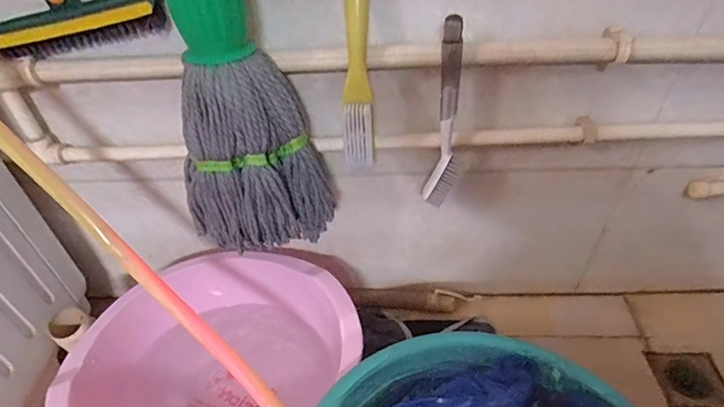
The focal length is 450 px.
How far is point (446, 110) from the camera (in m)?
0.54
